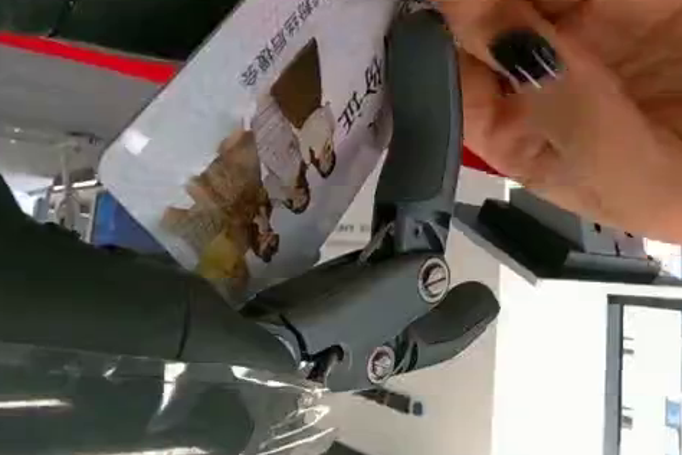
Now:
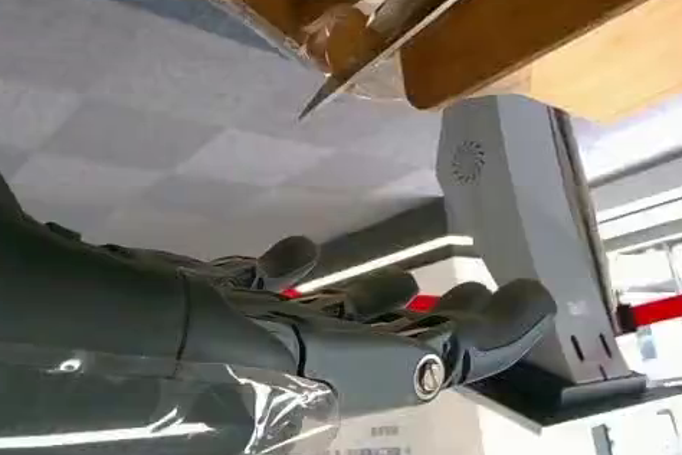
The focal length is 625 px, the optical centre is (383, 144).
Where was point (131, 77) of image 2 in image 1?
out of view
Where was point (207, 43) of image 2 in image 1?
out of view
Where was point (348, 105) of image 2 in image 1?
out of view
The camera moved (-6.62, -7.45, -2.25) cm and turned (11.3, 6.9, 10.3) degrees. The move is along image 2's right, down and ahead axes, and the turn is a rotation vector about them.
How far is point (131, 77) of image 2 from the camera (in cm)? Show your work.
In image 1: out of view, so can't triangulate
Depth by eye ~ 176.7 cm
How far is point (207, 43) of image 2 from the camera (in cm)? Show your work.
In image 1: out of view, so can't triangulate
Depth by eye ~ 167.5 cm
